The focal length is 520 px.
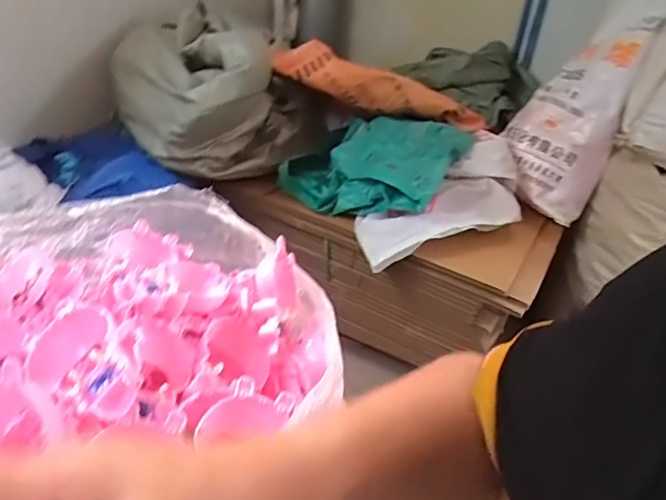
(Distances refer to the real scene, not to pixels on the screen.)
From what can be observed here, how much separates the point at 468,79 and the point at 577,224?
26.48 inches

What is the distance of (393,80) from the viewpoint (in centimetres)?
160.0

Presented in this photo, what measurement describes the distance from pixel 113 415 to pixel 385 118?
143.2 centimetres

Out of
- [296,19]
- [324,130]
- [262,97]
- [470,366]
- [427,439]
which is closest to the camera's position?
[427,439]

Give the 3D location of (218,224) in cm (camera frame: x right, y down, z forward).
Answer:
(-11.8, -2.7, 53.7)

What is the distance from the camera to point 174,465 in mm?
173

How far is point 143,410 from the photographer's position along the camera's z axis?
1.137 feet

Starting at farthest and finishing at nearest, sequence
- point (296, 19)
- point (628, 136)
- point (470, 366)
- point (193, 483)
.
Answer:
point (296, 19)
point (628, 136)
point (470, 366)
point (193, 483)

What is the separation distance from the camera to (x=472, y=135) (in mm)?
1661

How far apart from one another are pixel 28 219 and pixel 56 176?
38.73 inches

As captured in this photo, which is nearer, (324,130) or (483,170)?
(483,170)

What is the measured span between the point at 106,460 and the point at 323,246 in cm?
130.1

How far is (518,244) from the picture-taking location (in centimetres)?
138.8

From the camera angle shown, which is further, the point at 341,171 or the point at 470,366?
the point at 341,171

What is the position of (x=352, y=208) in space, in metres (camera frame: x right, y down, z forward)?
(0.053, -0.113, 1.428)

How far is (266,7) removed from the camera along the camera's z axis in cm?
210.1

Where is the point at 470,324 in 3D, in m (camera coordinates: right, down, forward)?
(0.346, 0.188, 1.311)

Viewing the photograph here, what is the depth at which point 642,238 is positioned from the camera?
4.644 ft

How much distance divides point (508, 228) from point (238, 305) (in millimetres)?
1118

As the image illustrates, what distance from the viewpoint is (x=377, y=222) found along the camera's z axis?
1.346 m

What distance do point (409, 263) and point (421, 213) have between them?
13.1 centimetres

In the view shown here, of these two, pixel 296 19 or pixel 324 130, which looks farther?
pixel 296 19

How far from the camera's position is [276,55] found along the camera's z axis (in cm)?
145.2
